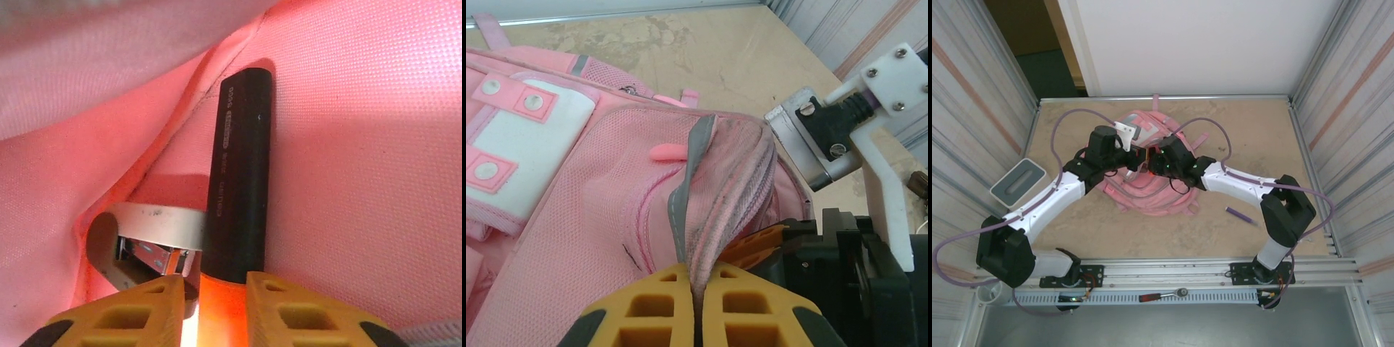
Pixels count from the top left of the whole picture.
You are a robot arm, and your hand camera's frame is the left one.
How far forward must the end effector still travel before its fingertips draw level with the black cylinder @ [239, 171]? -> 0.5 inches
